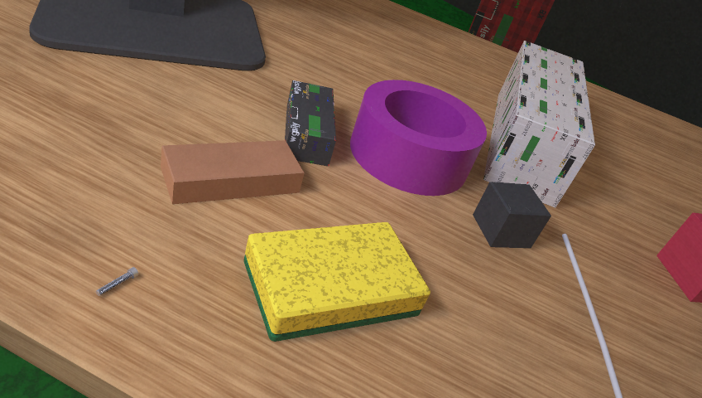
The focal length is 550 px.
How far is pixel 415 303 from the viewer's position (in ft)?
1.173

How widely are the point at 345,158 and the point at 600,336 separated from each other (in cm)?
24.6

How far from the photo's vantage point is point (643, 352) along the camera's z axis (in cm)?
39.9

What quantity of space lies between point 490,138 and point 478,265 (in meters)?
0.209

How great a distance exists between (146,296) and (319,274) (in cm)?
10.3

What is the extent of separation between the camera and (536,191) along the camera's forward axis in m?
0.513

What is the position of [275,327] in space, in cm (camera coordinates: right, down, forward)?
(-4.3, 7.3, 31.7)

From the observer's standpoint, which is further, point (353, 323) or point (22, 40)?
point (22, 40)

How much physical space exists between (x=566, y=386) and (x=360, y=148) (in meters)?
0.247

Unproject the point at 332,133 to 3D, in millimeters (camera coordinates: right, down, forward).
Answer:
(-16, -54, 463)

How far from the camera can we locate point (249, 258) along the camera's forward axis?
35.4 centimetres

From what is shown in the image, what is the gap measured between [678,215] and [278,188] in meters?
0.415

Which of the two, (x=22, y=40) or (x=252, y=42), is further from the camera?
(x=252, y=42)

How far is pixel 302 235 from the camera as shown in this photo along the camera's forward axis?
1.197 feet

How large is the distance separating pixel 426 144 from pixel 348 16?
0.377 meters

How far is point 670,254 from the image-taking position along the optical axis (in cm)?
48.5

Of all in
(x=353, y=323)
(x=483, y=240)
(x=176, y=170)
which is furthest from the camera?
(x=483, y=240)

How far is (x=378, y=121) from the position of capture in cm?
45.9

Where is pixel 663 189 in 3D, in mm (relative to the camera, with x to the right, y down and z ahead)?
(339, -10, 603)

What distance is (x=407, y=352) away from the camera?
0.345 metres

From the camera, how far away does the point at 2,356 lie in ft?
3.784

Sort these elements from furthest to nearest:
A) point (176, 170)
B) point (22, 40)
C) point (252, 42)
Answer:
point (252, 42), point (22, 40), point (176, 170)
